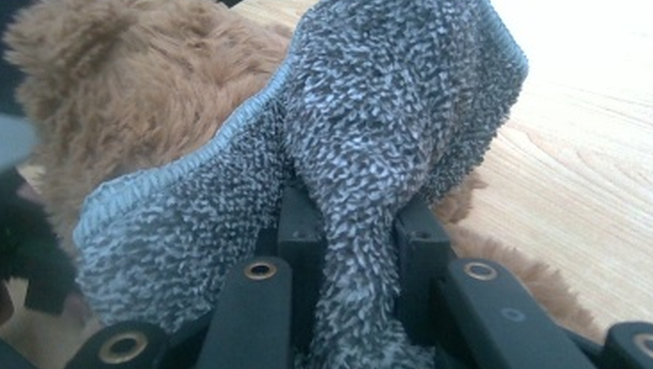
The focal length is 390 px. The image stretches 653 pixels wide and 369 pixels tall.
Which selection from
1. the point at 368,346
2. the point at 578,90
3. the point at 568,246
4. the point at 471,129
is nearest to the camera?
the point at 368,346

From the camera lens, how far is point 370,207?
0.258 feet

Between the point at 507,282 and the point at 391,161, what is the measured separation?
1.25 inches

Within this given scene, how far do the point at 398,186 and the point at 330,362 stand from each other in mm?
37

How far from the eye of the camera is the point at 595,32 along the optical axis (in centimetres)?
30.5

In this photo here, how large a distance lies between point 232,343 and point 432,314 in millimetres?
41

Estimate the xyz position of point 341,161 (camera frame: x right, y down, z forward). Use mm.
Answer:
(3, -5, 81)

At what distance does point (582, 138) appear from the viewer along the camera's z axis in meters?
0.243

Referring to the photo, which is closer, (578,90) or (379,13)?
(379,13)

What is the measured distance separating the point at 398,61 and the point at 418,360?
61mm

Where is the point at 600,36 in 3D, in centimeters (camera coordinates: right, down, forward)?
(20.8, -11.3, 30.1)

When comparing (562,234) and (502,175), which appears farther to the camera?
(502,175)

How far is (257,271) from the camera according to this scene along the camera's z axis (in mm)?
70

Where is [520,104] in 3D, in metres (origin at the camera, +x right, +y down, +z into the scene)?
(0.134, -0.056, 0.272)

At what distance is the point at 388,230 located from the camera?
0.264ft

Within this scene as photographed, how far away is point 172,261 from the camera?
0.083 meters

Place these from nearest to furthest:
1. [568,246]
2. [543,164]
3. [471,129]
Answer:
1. [471,129]
2. [568,246]
3. [543,164]

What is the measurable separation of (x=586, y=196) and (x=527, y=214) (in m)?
0.033

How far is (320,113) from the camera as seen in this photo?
8.4 cm

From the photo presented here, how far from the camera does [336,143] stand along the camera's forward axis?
8.2 cm

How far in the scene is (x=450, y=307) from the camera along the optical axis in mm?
69

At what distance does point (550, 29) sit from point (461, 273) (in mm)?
325

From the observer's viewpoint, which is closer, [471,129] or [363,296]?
[363,296]
